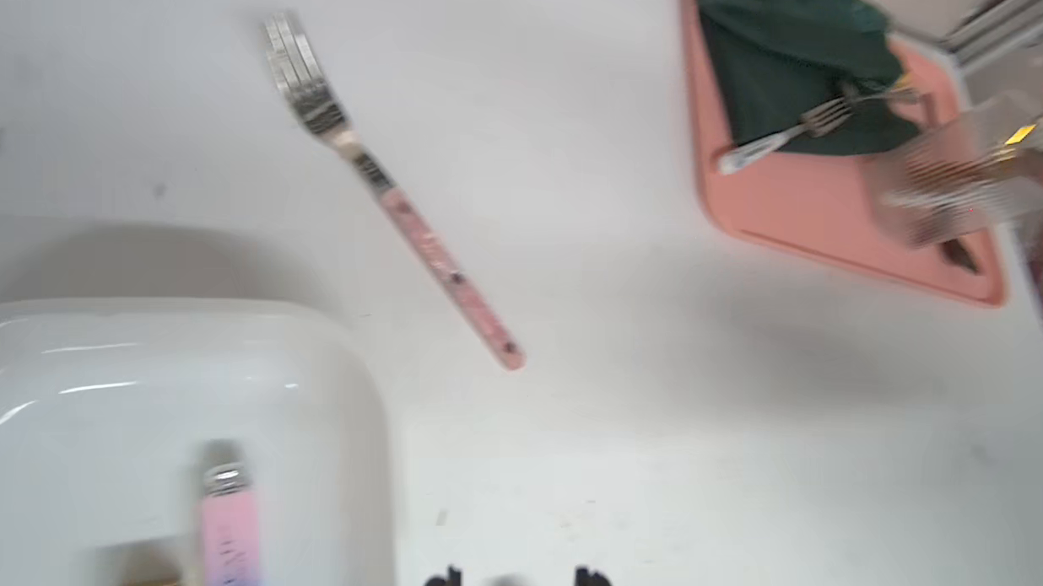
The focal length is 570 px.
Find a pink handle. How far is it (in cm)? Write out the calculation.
Position in the image: (395, 199)
Opposite edges: (385, 191), (520, 367)
Span in pixels = sqrt((520 - 385)**2 + (367 - 191)**2) = 222 px
Real span ~ 11.6 cm
Distance = focal length * real span / span in pixels = 570 * 11.6 / 222 = 29.8 cm
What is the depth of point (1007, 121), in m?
0.436
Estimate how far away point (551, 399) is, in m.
0.326
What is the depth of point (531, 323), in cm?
33.4
